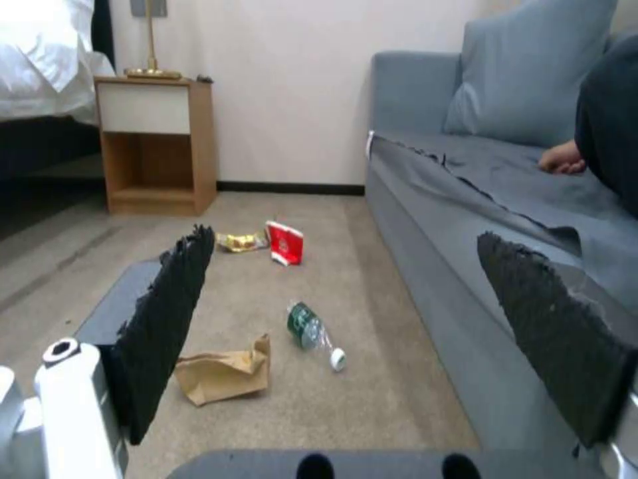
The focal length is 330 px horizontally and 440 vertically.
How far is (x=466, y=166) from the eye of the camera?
0.749 meters

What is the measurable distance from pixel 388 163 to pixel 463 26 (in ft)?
3.227

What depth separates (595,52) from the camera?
1.022m

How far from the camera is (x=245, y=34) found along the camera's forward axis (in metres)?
1.666

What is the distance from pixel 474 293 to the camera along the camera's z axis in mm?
554

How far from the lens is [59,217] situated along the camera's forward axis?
4.508 feet

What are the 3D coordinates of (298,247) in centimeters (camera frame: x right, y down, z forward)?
(-7.3, 1.5, 108.7)

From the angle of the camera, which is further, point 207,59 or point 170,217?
point 207,59

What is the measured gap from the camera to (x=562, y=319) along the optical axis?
0.086 meters

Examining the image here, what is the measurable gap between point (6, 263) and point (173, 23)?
43.78 inches

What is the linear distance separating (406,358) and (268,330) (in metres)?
0.334

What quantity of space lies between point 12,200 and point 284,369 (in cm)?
166.2

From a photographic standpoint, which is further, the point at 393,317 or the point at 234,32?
the point at 234,32

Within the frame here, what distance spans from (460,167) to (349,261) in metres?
0.492

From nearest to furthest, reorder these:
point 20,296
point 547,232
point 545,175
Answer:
point 547,232
point 545,175
point 20,296

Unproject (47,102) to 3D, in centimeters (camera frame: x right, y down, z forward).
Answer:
(-94.3, -36.2, 111.2)

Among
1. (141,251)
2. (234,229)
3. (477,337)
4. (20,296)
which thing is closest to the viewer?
(477,337)

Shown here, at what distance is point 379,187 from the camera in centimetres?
130.7

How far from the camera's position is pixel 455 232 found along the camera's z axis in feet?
2.014

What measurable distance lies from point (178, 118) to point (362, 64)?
949 mm

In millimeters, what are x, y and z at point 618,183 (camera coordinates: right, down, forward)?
(448, -65, 483)

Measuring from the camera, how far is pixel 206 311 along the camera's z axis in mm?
862

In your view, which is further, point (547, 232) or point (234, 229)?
point (234, 229)
